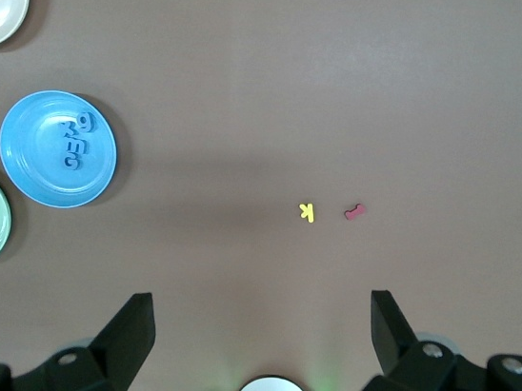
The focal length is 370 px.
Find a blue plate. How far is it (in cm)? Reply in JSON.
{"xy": [57, 143], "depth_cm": 62.4}
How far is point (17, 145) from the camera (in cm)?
61.6
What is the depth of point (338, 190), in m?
0.633
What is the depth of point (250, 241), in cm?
65.5
